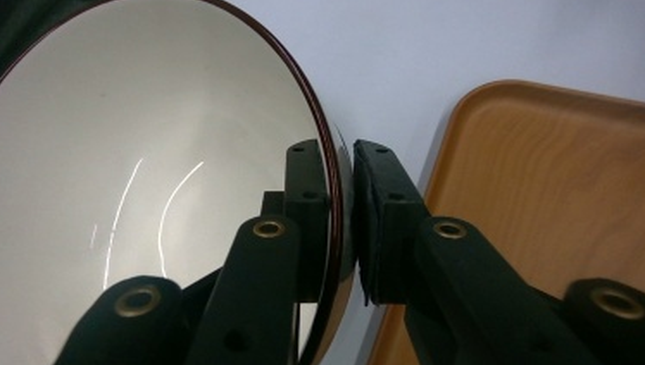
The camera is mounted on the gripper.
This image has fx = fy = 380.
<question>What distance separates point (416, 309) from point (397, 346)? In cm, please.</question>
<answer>12.8</answer>
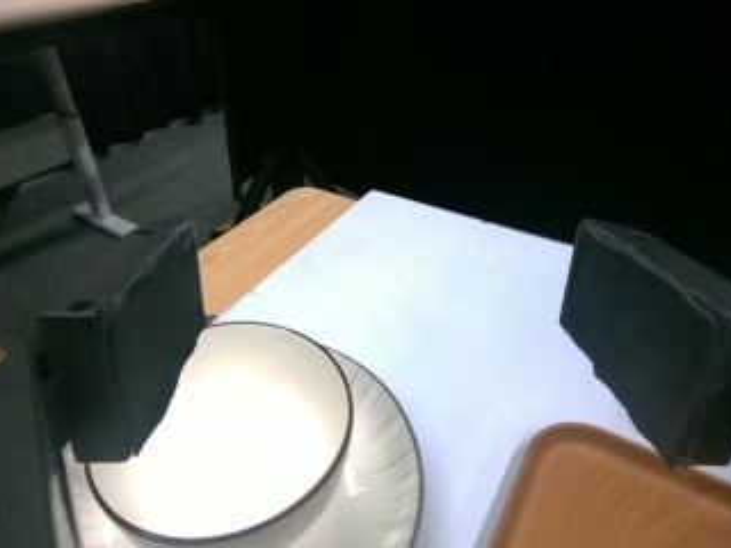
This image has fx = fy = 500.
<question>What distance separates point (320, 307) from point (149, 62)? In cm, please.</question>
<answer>231.2</answer>
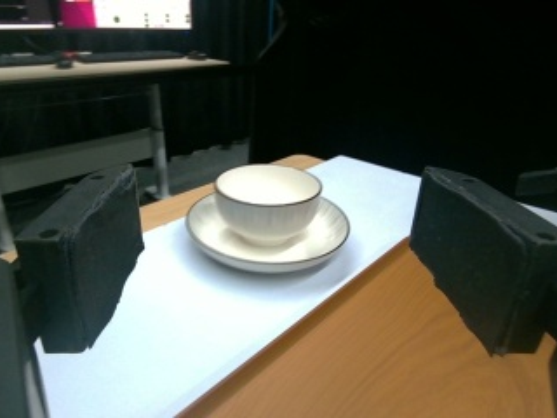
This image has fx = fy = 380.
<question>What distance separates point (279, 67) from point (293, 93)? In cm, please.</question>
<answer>15.5</answer>
